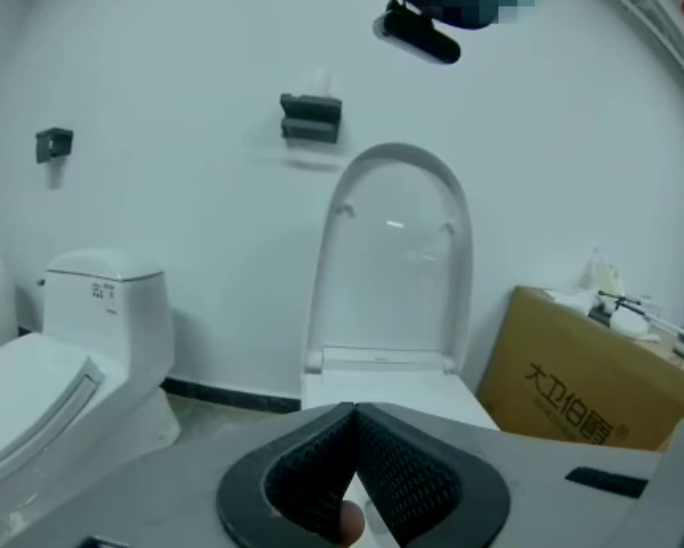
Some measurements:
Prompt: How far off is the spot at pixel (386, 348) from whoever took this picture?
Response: Depth: 52.7 cm.

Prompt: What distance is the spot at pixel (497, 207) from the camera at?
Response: About 70.4 cm from the camera.

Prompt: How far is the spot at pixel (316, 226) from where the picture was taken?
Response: About 71.0 cm from the camera.

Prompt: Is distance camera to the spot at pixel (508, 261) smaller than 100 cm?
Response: Yes.

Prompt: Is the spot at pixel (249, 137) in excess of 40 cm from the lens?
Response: Yes.

